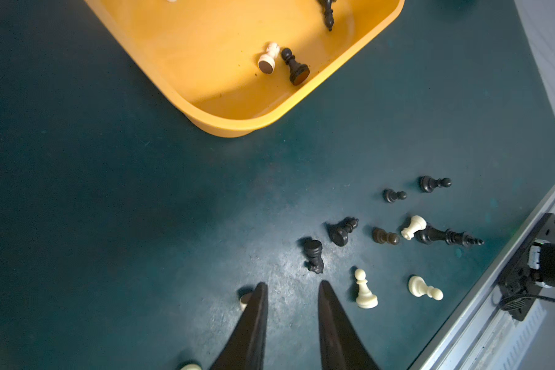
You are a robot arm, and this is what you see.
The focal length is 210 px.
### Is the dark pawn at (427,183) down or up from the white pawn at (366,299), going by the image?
up

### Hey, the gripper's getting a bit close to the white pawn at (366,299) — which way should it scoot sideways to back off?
left

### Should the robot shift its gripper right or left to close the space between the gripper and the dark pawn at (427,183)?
right

